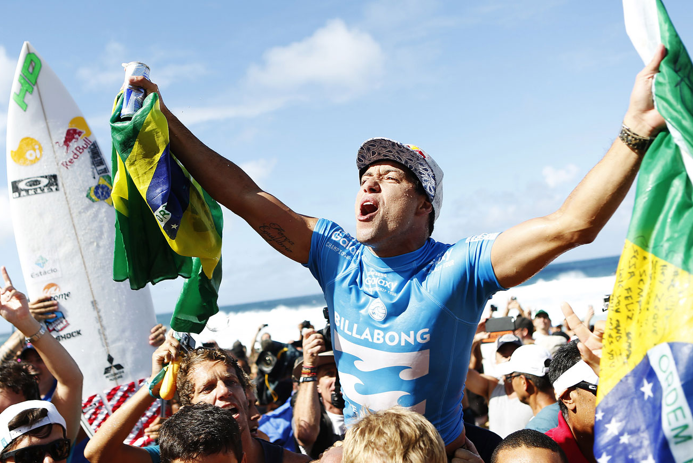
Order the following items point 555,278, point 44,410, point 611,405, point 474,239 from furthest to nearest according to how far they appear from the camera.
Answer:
point 555,278
point 44,410
point 474,239
point 611,405

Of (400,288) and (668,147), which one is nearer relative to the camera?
(668,147)

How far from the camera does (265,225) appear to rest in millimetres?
2628

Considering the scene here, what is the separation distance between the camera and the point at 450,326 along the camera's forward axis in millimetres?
2337

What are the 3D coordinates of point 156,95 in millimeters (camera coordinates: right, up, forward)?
(-825, 587, 2551)

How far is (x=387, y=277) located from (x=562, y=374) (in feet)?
4.98

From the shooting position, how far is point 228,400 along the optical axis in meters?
3.03

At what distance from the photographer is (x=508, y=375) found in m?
4.69

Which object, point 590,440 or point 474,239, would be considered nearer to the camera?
point 474,239

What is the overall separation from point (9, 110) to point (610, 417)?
20.0 ft

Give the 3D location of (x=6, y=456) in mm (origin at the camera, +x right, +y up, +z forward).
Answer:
(-1601, -1059, 2755)

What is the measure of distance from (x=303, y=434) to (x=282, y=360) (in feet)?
7.70

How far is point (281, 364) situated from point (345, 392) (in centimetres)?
388

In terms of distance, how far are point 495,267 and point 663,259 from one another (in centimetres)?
63

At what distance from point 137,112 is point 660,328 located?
212cm

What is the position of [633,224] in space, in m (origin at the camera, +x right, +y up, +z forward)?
(0.89, 0.02, 1.84)

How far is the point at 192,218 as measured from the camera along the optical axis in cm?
264

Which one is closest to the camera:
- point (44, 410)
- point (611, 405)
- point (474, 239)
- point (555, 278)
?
point (611, 405)

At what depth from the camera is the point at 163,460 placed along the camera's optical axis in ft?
8.38

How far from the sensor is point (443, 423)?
2.43 meters

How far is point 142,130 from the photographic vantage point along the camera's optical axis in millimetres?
2460

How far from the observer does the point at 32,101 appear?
232 inches

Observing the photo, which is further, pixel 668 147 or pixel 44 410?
pixel 44 410
